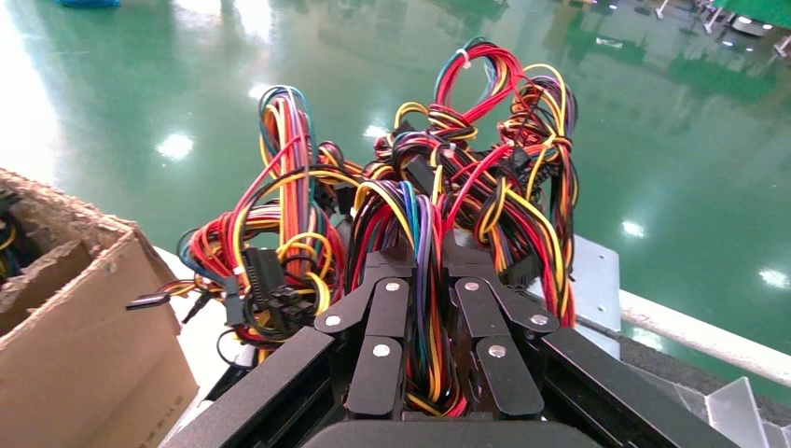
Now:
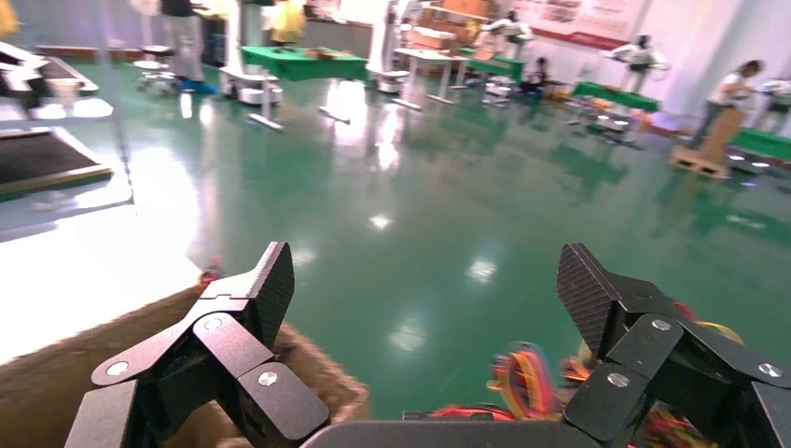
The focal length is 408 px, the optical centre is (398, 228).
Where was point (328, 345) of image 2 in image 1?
hidden
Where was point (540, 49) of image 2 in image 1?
out of view
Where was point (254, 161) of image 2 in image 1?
[67, 30]
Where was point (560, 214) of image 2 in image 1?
[443, 56]
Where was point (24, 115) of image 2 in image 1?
out of view
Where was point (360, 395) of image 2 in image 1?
[126, 233]
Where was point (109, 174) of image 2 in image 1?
out of view
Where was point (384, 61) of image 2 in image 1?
out of view
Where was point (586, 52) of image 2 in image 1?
out of view
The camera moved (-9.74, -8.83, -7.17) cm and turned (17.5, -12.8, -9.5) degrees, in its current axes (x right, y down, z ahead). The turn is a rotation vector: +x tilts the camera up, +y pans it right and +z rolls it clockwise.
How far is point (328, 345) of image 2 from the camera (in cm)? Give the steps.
In image 1: hidden, so can't triangulate
Depth: about 159.6 cm
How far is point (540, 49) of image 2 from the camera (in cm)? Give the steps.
In image 1: out of view, so can't triangulate
Depth: about 600.9 cm
